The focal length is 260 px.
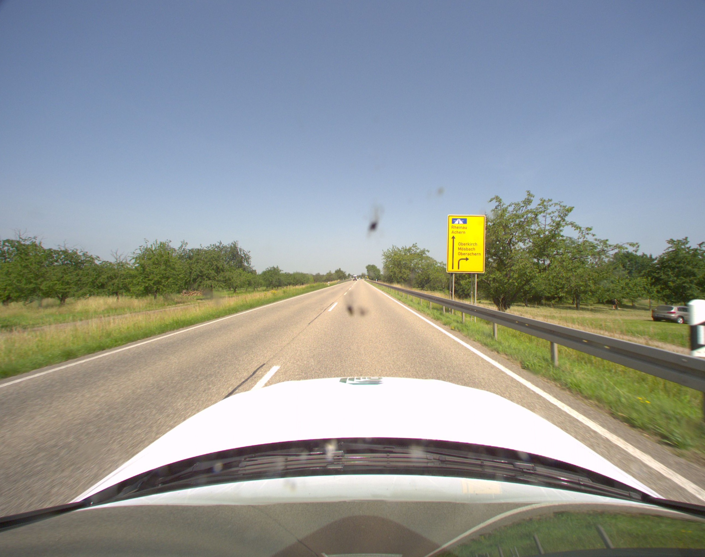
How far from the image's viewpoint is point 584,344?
3.80 m

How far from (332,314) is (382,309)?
297cm

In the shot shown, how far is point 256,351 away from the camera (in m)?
5.68

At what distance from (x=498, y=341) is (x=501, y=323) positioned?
41 centimetres

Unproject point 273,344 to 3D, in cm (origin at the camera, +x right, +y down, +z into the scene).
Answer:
(-196, 157, 617)

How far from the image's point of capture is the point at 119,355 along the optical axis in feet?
17.9

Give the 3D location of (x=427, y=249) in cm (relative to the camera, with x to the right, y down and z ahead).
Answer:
(1108, -429, 4176)

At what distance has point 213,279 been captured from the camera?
37625 millimetres

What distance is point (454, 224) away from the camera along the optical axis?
12057 mm

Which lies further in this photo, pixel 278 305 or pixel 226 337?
pixel 278 305

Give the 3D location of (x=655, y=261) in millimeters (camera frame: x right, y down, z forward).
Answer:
(40050, -2079, 35505)

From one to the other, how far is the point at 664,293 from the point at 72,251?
77.6 meters

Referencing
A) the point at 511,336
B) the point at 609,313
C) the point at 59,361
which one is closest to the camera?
the point at 59,361

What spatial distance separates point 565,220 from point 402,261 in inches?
1093

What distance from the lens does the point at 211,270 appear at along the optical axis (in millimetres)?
39319

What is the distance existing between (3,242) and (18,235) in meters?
1.74

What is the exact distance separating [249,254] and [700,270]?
271ft

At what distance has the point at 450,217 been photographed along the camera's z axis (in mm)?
12059

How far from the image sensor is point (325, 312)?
39.8 feet

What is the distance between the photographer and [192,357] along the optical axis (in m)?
5.23

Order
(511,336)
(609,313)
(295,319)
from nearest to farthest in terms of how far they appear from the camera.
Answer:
(511,336) → (295,319) → (609,313)

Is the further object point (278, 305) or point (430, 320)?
point (278, 305)

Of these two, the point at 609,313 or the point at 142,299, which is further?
the point at 609,313
